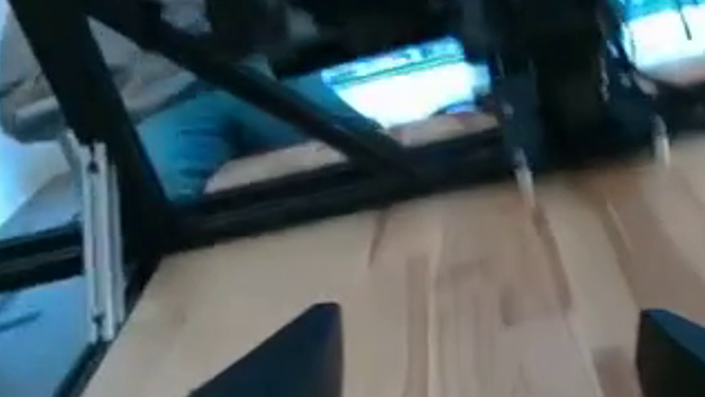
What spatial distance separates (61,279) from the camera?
2.153ft

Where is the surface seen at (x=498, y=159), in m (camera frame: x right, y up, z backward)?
(0.118, 0.031, -0.569)

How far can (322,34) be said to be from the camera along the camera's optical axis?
295 millimetres

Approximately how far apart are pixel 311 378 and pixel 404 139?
2.071 ft

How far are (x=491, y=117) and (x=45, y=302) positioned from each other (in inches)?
16.77

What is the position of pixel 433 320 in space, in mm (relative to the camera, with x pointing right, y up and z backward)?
(51, -74, -437)

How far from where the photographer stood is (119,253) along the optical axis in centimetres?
57.5

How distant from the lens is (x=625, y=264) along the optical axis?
1.401ft

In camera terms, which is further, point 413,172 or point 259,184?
point 259,184

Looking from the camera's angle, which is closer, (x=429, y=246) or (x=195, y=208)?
(x=429, y=246)

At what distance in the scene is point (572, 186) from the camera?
0.533 m

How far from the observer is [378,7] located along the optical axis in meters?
0.288

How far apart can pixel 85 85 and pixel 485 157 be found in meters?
0.309

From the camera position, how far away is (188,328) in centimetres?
51.6

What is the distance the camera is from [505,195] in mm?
553

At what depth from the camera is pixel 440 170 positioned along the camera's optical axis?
0.578 metres

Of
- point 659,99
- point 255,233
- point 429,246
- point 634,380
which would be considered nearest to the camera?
point 634,380

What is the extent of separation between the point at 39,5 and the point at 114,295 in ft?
0.702

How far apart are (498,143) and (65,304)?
374 millimetres

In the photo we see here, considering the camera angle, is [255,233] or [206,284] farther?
[255,233]

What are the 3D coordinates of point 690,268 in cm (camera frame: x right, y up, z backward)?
(19.9, -4.1, -40.3)

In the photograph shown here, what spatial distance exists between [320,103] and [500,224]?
0.172 metres

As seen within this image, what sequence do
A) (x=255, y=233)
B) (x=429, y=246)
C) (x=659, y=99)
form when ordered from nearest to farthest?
(x=429, y=246)
(x=659, y=99)
(x=255, y=233)
